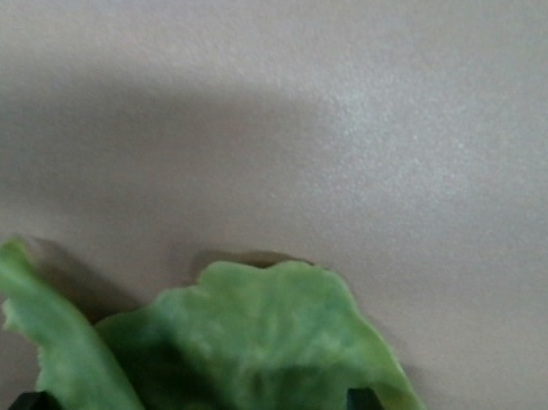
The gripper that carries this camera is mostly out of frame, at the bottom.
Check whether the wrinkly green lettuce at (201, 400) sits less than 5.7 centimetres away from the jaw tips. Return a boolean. True
